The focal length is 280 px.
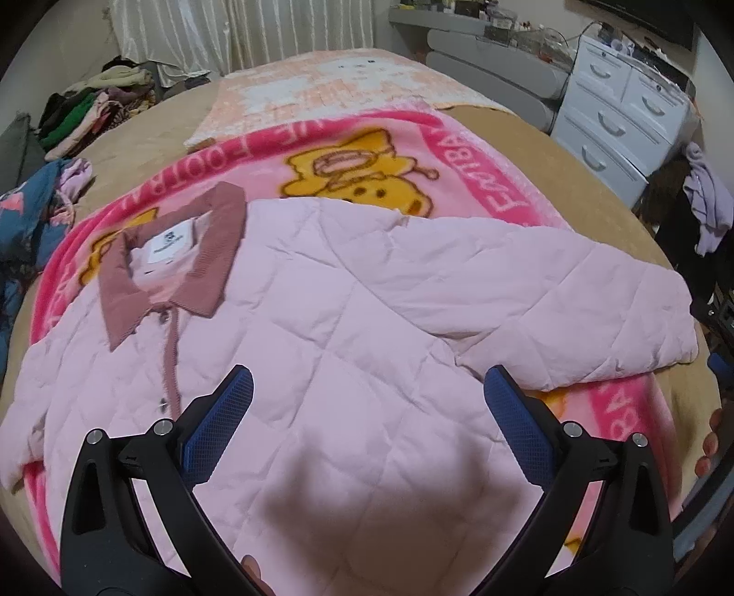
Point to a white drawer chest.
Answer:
[629,109]

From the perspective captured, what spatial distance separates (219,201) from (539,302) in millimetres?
352

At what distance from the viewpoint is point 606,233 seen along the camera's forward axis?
31.1cm

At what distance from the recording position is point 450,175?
357 millimetres

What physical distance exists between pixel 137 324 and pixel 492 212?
0.43 meters

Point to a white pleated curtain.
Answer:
[239, 32]

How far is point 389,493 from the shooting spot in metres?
0.15

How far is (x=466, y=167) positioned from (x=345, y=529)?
17.30 inches

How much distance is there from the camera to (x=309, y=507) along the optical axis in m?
0.15

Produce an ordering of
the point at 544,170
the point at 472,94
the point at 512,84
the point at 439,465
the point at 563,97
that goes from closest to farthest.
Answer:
the point at 439,465, the point at 544,170, the point at 472,94, the point at 563,97, the point at 512,84

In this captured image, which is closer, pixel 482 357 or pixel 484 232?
pixel 482 357

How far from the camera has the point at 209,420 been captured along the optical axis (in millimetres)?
70

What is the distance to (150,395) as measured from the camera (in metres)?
0.19

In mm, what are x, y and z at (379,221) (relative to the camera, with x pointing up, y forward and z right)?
(70, 274, 13)

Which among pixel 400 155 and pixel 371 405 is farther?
pixel 400 155

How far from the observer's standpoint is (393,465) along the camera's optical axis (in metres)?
0.17

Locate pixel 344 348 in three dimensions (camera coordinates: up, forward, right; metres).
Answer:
(-0.041, 0.201, -0.016)

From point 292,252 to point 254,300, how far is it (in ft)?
0.19

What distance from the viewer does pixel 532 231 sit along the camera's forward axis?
26.2 cm

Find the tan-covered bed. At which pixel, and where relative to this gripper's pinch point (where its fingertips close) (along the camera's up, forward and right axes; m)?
(152, 133), offset (0.576, 0.510, -0.733)
